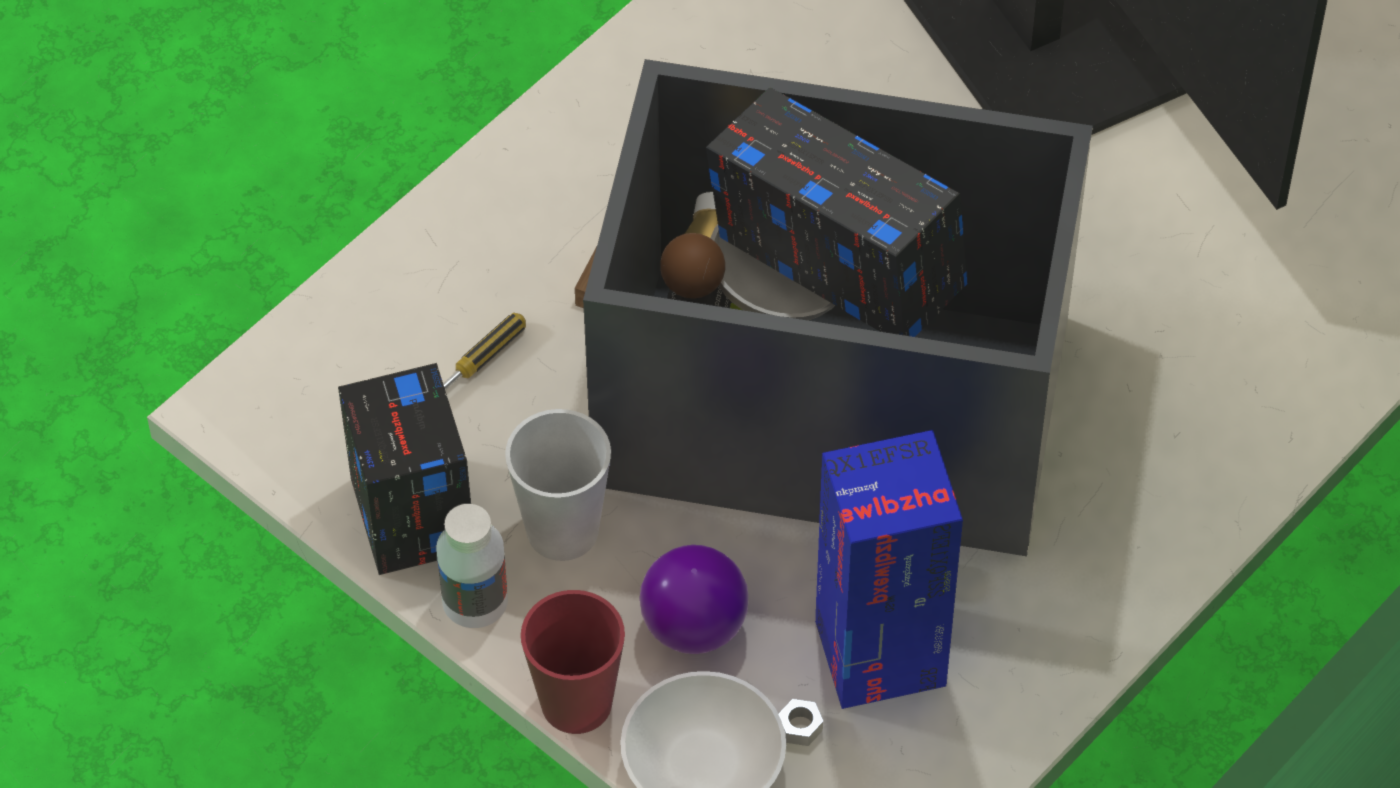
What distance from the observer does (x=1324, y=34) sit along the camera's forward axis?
9.601 ft

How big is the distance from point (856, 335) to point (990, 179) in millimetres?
203

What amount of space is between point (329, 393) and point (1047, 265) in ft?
1.655

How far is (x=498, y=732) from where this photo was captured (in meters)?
3.445

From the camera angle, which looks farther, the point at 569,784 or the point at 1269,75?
the point at 569,784

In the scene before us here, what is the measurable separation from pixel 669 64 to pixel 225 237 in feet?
3.919

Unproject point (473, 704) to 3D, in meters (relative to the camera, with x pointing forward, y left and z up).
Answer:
(3.460, 0.198, -0.271)

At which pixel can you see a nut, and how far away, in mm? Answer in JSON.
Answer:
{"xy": [805, 712], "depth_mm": 2599}

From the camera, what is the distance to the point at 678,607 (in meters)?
2.579

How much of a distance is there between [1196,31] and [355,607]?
44.55 inches

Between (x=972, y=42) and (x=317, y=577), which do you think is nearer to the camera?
(x=972, y=42)

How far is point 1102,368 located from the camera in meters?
2.760

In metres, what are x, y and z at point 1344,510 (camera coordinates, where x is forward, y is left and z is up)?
(3.570, -0.581, -0.105)

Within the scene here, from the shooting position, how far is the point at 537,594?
8.721 ft

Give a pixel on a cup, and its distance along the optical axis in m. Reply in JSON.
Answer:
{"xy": [574, 657], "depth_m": 2.606}

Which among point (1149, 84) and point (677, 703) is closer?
point (677, 703)

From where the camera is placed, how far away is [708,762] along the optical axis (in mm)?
2582

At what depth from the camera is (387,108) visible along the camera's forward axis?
3830 millimetres

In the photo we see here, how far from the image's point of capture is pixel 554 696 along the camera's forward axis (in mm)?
2550
